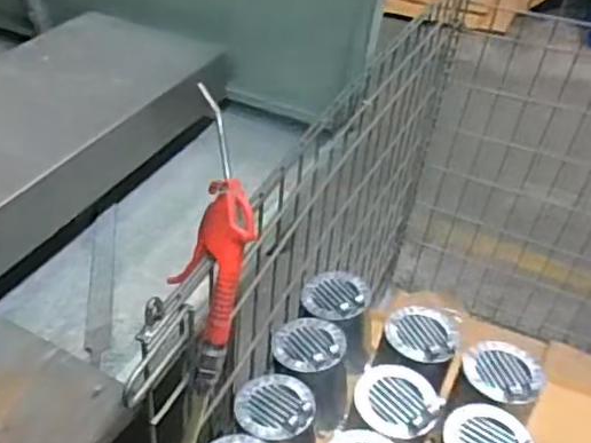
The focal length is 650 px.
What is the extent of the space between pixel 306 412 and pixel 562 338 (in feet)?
3.324

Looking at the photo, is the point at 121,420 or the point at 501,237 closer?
the point at 121,420

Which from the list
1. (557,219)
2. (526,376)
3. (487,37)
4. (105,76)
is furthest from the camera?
(557,219)

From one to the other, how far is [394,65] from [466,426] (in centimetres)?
48.0

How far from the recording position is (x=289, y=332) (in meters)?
0.789

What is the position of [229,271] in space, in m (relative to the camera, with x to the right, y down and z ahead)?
(-0.054, 0.041, 0.512)

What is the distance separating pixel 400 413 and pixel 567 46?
77.8 centimetres

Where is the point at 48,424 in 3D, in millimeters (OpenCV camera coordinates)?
(-195, 160, 485)

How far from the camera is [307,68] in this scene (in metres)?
0.864

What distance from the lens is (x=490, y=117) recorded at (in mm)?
1287

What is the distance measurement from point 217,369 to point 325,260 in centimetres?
41.3

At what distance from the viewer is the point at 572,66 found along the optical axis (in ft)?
3.904

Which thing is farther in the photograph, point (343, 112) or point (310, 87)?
point (310, 87)

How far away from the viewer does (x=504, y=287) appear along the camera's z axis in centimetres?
152.6

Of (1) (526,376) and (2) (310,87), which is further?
(2) (310,87)

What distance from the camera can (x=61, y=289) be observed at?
0.689 m

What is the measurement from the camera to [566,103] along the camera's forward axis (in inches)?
48.25

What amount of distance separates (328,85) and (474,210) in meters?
0.690

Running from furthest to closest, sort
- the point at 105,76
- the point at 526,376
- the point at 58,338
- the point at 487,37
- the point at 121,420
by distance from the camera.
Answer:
the point at 487,37, the point at 105,76, the point at 526,376, the point at 58,338, the point at 121,420

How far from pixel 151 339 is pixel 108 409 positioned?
0.282ft

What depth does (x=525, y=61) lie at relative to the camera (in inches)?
47.73

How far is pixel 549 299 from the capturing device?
1.496m

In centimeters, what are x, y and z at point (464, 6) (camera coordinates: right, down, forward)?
(27.9, -36.1, 114.2)
